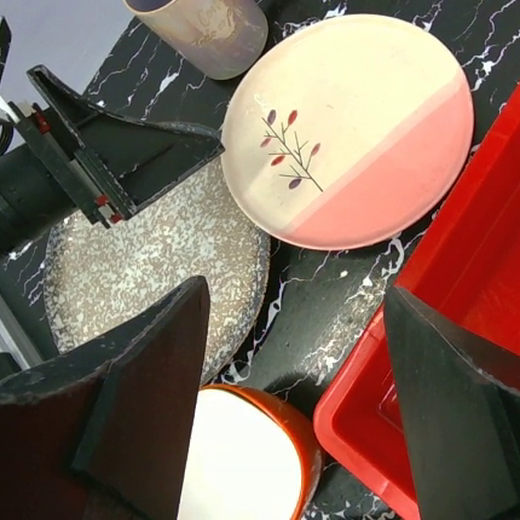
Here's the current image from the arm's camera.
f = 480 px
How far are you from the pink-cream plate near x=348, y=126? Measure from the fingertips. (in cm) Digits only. 26.8
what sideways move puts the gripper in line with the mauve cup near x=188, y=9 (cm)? left: 8.5
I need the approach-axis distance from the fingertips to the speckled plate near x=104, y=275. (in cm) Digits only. 20.1
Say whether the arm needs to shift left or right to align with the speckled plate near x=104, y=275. left
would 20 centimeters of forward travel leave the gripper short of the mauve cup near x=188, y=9 Yes.
